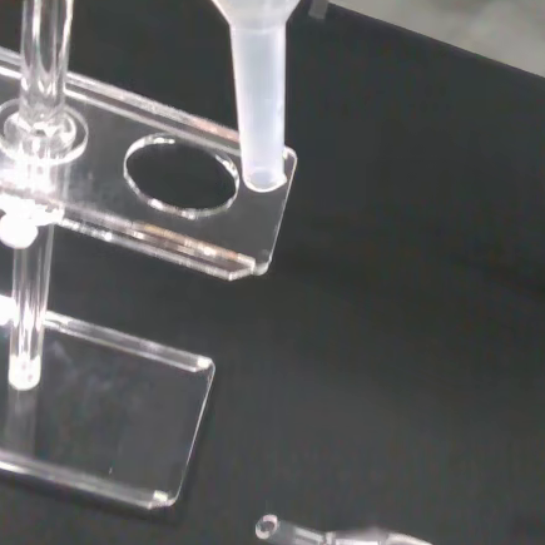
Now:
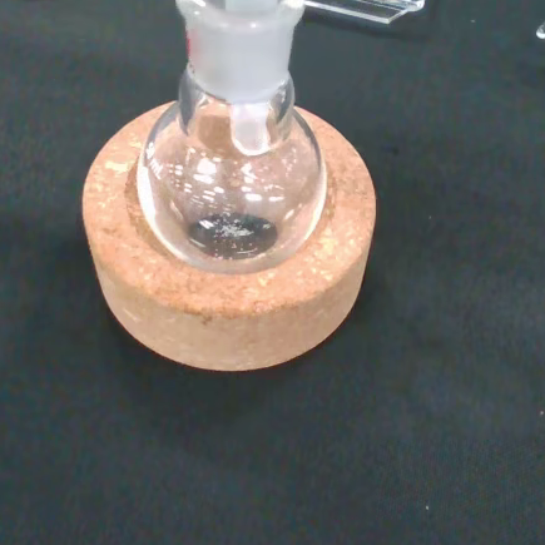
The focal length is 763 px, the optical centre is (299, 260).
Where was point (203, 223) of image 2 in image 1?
out of view
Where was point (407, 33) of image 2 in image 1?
[164, 518]
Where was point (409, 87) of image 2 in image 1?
out of view
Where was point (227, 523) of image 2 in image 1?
out of view
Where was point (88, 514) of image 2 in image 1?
out of view
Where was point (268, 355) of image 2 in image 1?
out of view
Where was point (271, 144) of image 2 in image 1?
out of view
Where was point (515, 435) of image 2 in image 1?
out of view
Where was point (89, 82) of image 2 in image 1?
out of view
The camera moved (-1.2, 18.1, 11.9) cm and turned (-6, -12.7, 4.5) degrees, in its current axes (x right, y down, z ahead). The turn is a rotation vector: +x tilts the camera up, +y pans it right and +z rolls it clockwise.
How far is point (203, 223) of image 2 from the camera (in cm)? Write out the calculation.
Same point in image 1: out of view, so can't triangulate
Estimated depth ≈ 19.0 cm
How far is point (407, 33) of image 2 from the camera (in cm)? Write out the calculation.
Same point in image 1: (164, 518)
Lens distortion: small
With the camera's turn undone = (164, 518) rotated by (6, 12.7, -4.5) degrees = (353, 432)
Disparity in y = 432 - 33 = 399 px
Pixels from centre = 432 - 260 = 172 px
Depth = (focal length × move down - pixels from centre × move ahead) / disparity = (763 × 18.1 - 172 × 11.9) / 399 = (13810.3 - 2046.8) / 399 = 11763.5 / 399 = 29.5 cm
